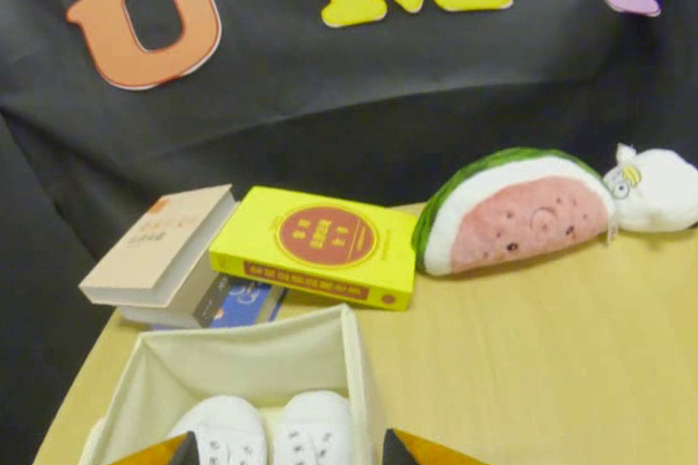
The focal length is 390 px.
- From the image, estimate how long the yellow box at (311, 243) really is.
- Around 26.9cm
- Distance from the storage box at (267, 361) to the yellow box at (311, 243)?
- Around 23.1cm
